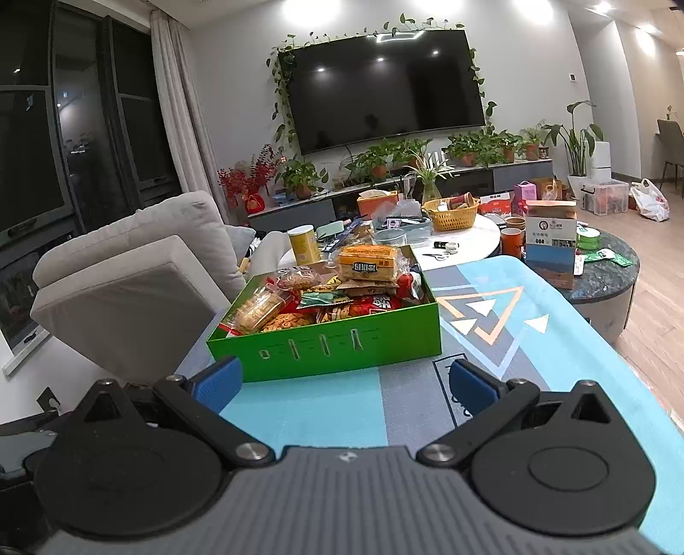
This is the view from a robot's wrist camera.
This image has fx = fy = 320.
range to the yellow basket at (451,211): 38.3 in
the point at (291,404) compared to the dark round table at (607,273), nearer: the point at (291,404)
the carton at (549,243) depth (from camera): 26.6 in
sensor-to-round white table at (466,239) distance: 36.3 in
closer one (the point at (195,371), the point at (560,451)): the point at (560,451)
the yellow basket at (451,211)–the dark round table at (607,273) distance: 21.4 in
